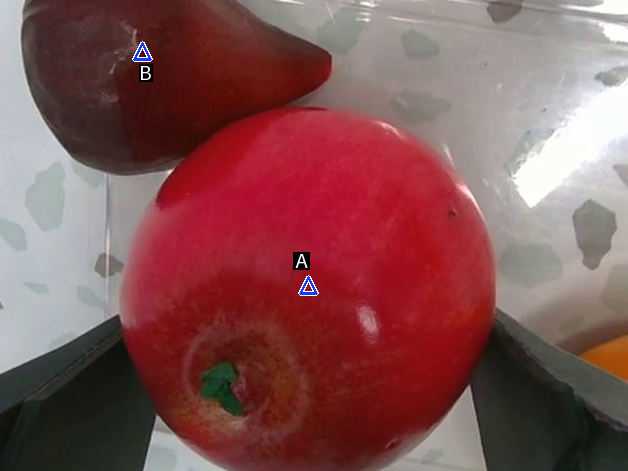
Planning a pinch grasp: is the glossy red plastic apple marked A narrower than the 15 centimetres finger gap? yep
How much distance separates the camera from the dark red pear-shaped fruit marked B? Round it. 11 centimetres
